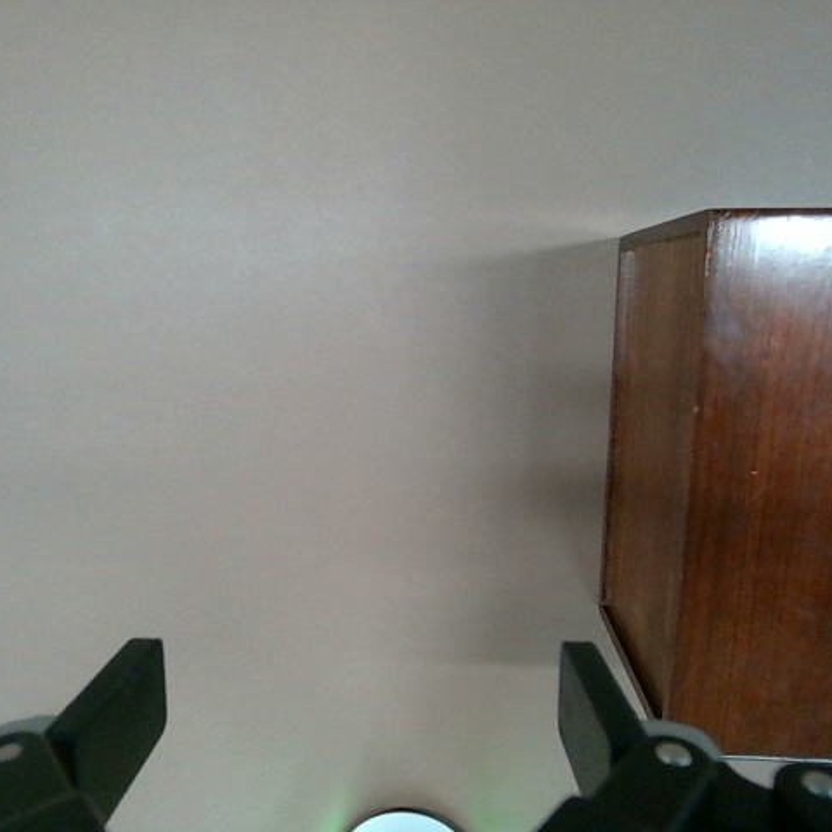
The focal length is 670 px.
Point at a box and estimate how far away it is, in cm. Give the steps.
Pixel: (796, 484)
Edges: (776, 210), (776, 754)
Apparent size = 754 - 210 = 544 px
Actual size ≈ 33.8 cm
Depth = focal length × actual size / apparent size = 670 × 33.8 / 544 = 41.6 cm
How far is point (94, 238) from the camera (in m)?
0.606
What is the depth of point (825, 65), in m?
0.538
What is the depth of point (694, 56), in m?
0.543
